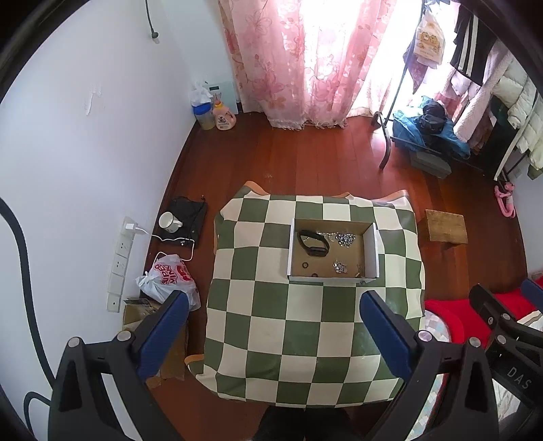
Report the depth value at the spot near (168, 221). Roughly is fine. Spell it out.
Ninety-seven centimetres.
what is distance between the spot at pixel (364, 133) and the spot near (168, 221)
Roughly is fine. Spell it out.
One hundred thirty-five centimetres.
whether the spot at pixel (364, 133) is farther from the viewer than the spot at pixel (181, 268)
Yes.
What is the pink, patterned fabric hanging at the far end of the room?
It is a curtain.
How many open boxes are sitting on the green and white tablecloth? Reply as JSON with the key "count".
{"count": 1}
Now find how far the spot at pixel (181, 268) is from the spot at pixel (248, 173). Roughly is fine. Spell it out.
Sixty-three centimetres.
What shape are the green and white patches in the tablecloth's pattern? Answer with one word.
Square
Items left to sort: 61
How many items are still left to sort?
There are 61 items left to sort.
